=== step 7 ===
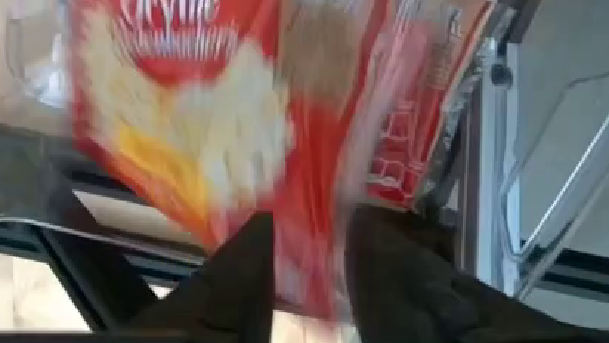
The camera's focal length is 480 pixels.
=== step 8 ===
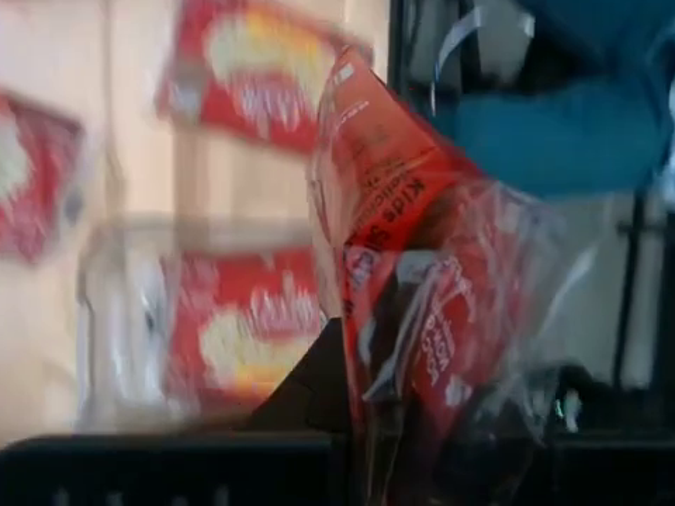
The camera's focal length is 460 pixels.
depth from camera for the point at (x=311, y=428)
5.6 cm
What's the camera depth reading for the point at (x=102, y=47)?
31.7 cm
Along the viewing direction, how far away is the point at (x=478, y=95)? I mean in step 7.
23.4 cm
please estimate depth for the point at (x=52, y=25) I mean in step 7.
23.1 cm
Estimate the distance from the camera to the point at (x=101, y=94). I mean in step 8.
31.9 cm
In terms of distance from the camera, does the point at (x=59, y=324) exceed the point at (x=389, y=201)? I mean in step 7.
yes
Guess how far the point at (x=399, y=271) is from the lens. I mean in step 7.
7.6 cm
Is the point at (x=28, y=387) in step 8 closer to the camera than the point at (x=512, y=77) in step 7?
no
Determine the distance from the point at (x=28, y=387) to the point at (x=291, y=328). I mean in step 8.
19.6 cm
